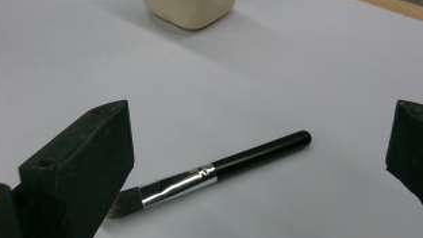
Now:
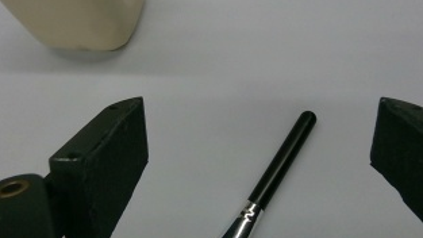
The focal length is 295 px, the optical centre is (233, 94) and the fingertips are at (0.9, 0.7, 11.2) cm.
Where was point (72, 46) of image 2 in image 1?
[161, 13]
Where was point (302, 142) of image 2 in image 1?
[287, 150]
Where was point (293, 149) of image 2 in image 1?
[275, 150]
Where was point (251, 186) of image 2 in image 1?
[222, 159]
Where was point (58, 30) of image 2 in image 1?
out of view
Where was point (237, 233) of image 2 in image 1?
[184, 179]
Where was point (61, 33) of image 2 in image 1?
out of view
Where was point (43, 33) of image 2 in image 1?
out of view
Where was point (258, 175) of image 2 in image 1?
[234, 155]
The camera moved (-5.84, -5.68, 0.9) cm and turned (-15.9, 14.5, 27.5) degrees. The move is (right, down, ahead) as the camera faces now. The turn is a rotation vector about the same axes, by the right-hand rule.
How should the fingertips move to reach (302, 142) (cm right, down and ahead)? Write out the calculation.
In image 1: (287, 150)
Lens distortion: small
With the camera's turn undone = (287, 150) rotated by (15.9, -14.5, -27.5) degrees = (214, 57)
Disparity in x = 214 - 302 = -88 px
Pixels from centre = 214 - 233 = -19 px
Depth = (focal length * move right - pixels from centre * move ahead) / disparity = (295 * (-5.84) - (-19) * 0.9) / (-88) = (-1722.8 - (-17.1)) / (-88) = -1705.7 / (-88) = 19.4 cm
Right of the camera = (x - centre x) * depth / focal length = (302 - 233) * 19.4 / 295 = 4.5 cm
Down from the camera = (y - centre y) * depth / focal length = (142 - 94) * 19.4 / 295 = 3.2 cm
From the fingertips = (right, down, depth) - fingertips = (4.5, 3.2, 19.4) - (0.9, 0.7, 11.2) = (3.6, 2.5, 8.2) cm
Would closing now pinch that exact spot? no
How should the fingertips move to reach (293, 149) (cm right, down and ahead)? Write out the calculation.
In image 1: (275, 150)
Lens distortion: small
With the camera's turn undone = (275, 150) rotated by (15.9, -14.5, -27.5) degrees = (204, 62)
Disparity in x = 204 - 293 = -89 px
Pixels from centre = 204 - 233 = -29 px
Depth = (focal length * move right - pixels from centre * move ahead) / disparity = (295 * (-5.84) - (-29) * 0.9) / (-89) = (-1722.8 - (-26.1)) / (-89) = -1696.7 / (-89) = 19.1 cm
Right of the camera = (x - centre x) * depth / focal length = (293 - 233) * 19.1 / 295 = 3.9 cm
Down from the camera = (y - centre y) * depth / focal length = (149 - 94) * 19.1 / 295 = 3.6 cm
From the fingertips = (right, down, depth) - fingertips = (3.9, 3.6, 19.1) - (0.9, 0.7, 11.2) = (3.0, 2.9, 7.9) cm
Would closing now pinch that exact spot? no
